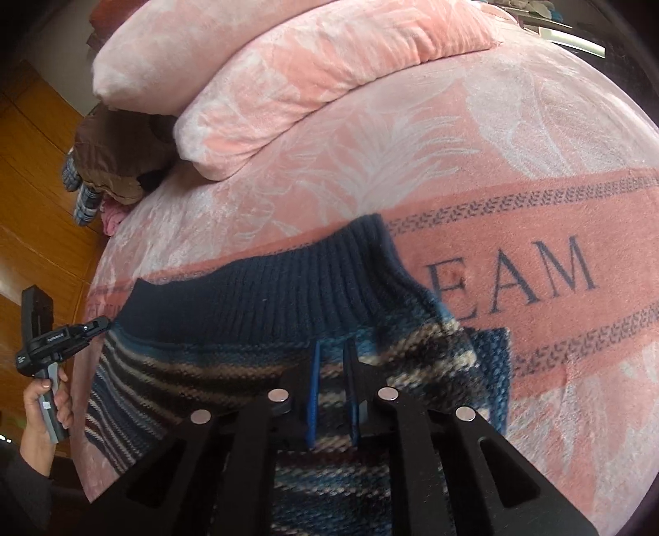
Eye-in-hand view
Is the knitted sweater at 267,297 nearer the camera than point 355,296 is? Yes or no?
No.
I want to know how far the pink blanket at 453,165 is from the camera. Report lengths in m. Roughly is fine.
I'd say 0.18 m.
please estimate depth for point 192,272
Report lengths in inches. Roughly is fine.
Maybe 11 in.
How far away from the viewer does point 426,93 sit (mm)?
Close to 233 mm.
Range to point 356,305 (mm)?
Its depth is about 148 mm.
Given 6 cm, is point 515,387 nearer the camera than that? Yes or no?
No.
